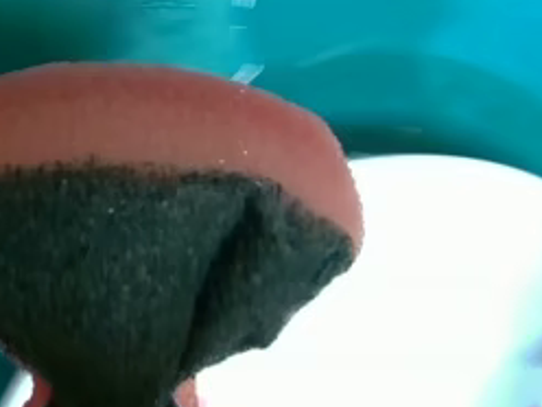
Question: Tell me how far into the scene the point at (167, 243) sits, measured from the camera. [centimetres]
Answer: Depth: 7.1cm.

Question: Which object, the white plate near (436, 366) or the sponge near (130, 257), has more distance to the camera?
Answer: The white plate is more distant.

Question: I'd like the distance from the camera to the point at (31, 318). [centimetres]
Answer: Roughly 6.9cm.

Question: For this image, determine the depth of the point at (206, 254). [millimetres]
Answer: Close to 73mm.

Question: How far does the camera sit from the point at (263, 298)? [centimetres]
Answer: The camera is 7.7cm from the point at (263, 298).

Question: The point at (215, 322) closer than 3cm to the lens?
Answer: no

